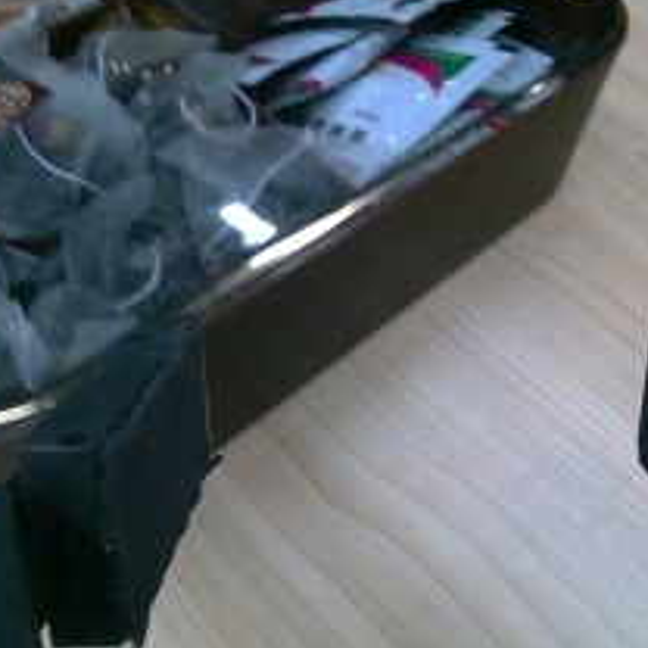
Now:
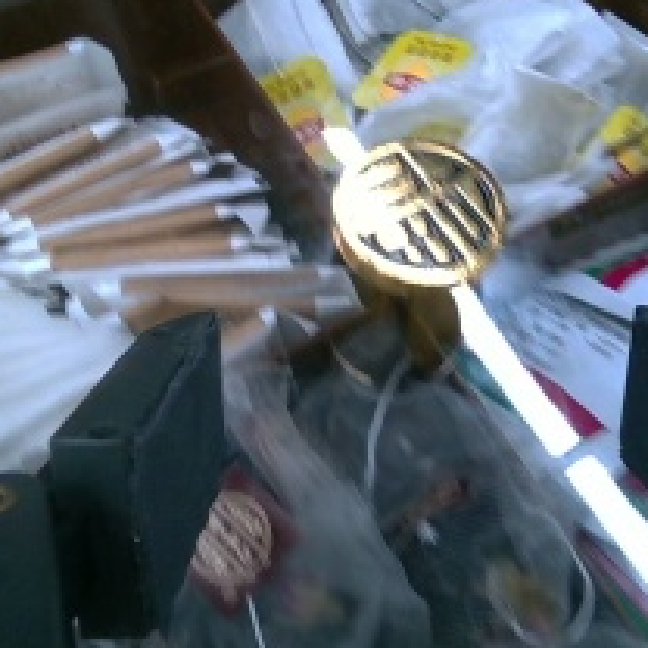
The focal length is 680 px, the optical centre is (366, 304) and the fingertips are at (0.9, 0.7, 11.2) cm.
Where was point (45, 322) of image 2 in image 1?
out of view
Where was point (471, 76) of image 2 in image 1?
out of view
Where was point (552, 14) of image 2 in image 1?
out of view
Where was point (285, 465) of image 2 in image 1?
[42, 71]
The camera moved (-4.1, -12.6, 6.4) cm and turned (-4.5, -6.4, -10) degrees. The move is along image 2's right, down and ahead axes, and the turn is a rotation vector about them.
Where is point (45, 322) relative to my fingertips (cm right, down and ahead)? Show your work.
Match in image 1: out of view, so can't triangulate
Depth by eye ≈ 14.3 cm
Right of the camera = (x - centre x) · depth / focal length = (45 - 366) · 14.3 / 680 = -6.8 cm
Down from the camera = (y - centre y) · depth / focal length = (322 - 304) · 14.3 / 680 = 0.4 cm
Offset = (right, down, depth) - fingertips = (-6.8, 0.4, 14.3) - (0.9, 0.7, 11.2) = (-7.7, -0.3, 3.1) cm
Between the fingers? no
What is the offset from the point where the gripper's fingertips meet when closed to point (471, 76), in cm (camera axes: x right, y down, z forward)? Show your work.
Match in image 1: out of view, so can't triangulate
Depth by eye ≈ 18.1 cm
Right of the camera = (x - centre x) · depth / focal length = (471 - 366) · 18.1 / 680 = 2.8 cm
Down from the camera = (y - centre y) · depth / focal length = (76 - 304) · 18.1 / 680 = -6.1 cm
Offset = (right, down, depth) - fingertips = (2.8, -6.1, 18.1) - (0.9, 0.7, 11.2) = (1.9, -6.8, 6.9) cm
Between the fingers? no
